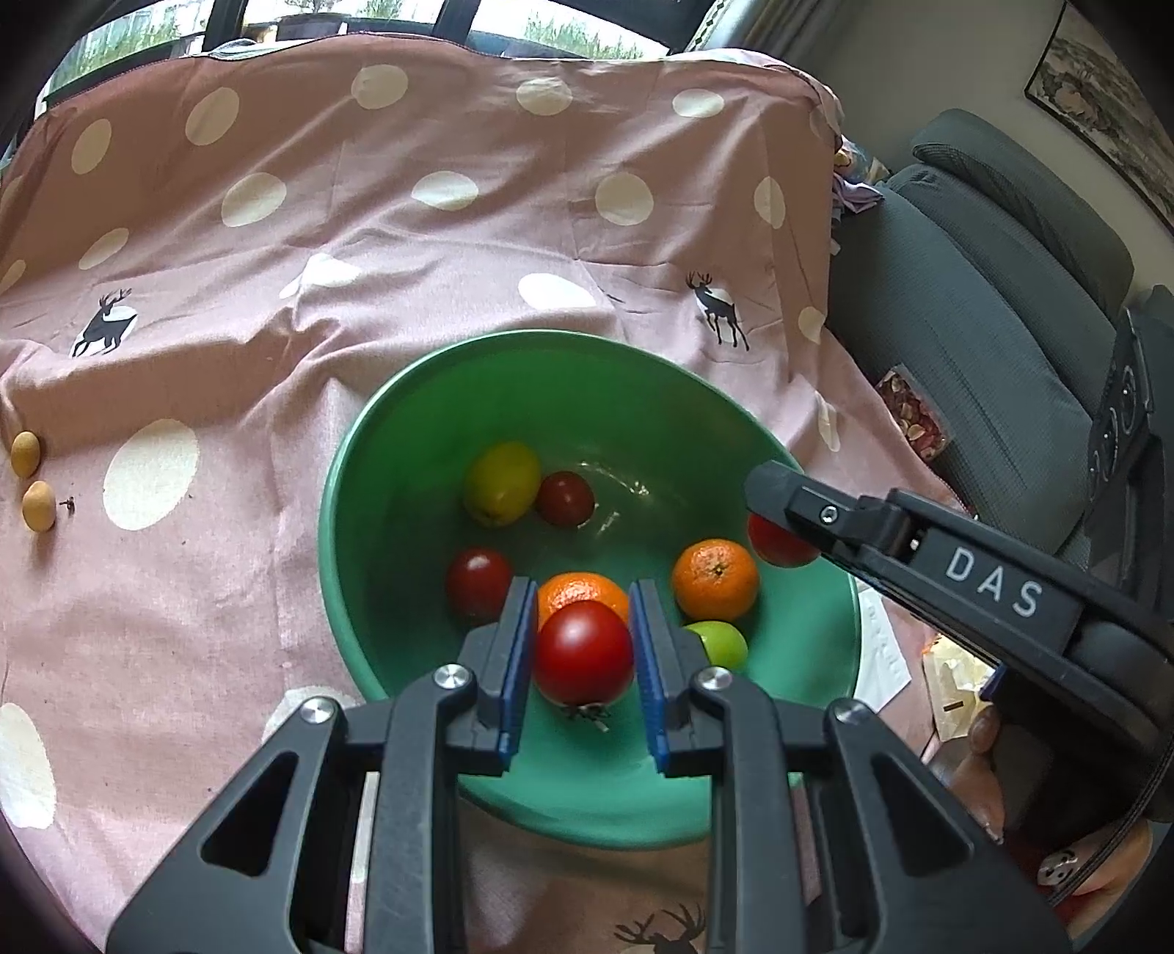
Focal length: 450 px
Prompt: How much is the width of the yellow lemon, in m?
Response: 0.035

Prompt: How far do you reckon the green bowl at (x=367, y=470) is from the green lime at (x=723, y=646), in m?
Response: 0.158

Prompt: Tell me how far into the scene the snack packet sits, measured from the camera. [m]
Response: 0.455

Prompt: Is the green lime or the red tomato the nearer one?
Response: red tomato

